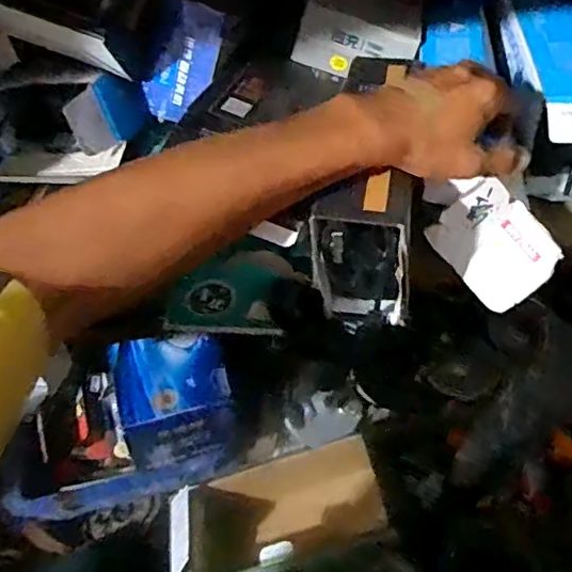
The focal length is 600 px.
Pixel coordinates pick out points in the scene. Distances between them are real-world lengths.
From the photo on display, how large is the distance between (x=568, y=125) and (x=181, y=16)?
1.180 feet

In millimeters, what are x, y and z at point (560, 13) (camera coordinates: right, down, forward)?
(267, -265, 547)

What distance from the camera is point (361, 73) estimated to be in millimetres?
545

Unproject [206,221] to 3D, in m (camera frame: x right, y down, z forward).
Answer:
(-0.047, -0.039, 0.366)

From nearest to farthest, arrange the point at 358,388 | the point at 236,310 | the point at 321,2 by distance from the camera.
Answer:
the point at 236,310
the point at 321,2
the point at 358,388

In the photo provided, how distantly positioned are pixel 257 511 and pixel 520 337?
17.32 inches

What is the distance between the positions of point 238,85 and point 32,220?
25.4cm

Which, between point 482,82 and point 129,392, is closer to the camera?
point 482,82

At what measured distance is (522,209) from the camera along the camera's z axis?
50.4cm

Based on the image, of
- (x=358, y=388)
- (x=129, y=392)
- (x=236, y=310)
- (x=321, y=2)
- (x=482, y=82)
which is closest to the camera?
(x=482, y=82)

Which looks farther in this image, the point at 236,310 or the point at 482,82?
the point at 236,310

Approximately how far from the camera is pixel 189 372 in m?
0.651

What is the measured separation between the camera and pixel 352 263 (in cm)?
46.9

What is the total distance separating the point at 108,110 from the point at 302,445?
501 millimetres

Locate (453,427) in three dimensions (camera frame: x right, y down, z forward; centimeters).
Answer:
(23.9, 20.1, 85.3)

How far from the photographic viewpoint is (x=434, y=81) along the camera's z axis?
1.400ft

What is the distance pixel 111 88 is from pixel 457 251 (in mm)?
337

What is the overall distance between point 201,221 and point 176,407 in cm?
31.4

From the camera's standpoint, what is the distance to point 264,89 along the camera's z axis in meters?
0.536

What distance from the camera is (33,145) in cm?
58.6

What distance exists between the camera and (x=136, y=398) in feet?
2.076

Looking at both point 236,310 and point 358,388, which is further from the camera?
point 358,388

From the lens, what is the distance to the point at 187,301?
486mm
